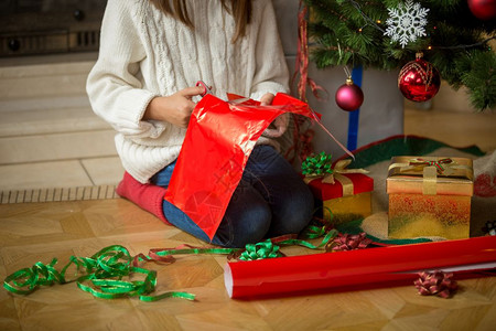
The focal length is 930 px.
What would you say the width of the red christmas ornament seen at (419, 79) is?
0.09 metres
width check, the gift box seen at (430, 196) vs 0.07 metres: is it wider
Yes or no?
yes
